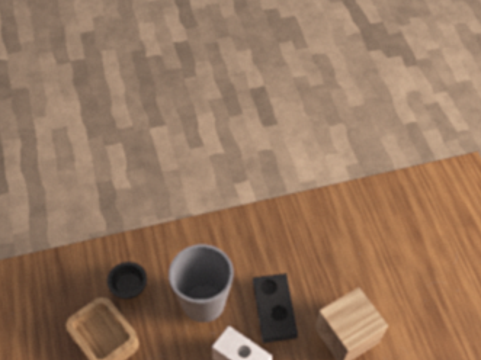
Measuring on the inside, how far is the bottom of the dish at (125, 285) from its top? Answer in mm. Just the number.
15
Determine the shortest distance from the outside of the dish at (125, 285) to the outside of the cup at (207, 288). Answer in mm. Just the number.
46
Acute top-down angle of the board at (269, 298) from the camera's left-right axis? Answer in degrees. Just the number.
82
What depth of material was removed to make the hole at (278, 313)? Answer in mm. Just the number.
14
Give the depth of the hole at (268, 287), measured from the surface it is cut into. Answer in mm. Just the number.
8
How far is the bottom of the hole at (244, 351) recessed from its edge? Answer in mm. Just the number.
17
